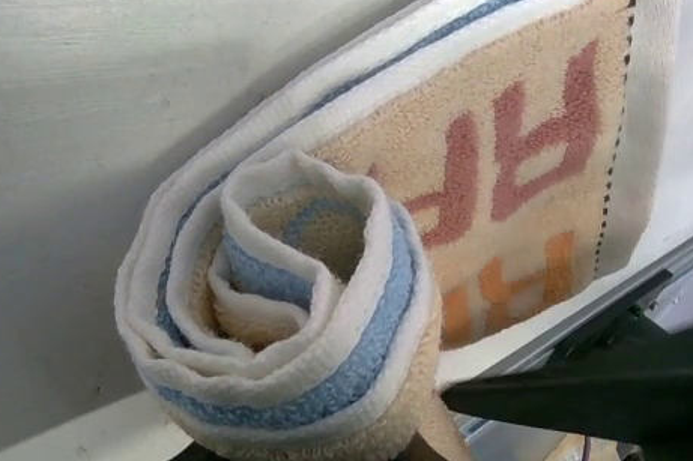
Looking at the image, how far left or right of the fingertips is the towel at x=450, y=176?
(A) left by 1.3 in
(B) right by 1.3 in

(B) right by 1.3 in

How far should the end effector advance along its axis to be level with the towel?
(A) 1.5 in
(B) 0.9 in
(C) 2.7 in

(A) 1.5 in

